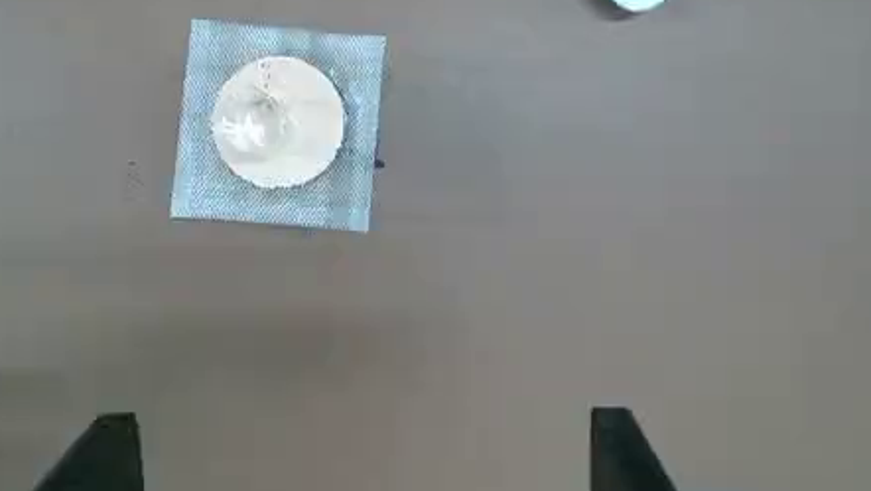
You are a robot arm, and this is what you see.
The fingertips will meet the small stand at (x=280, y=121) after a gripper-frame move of 0.08 m to the left, 0.03 m up and 0.33 m forward.
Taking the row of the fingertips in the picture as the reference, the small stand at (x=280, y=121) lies above it.
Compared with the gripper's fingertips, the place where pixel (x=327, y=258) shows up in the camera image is higher.
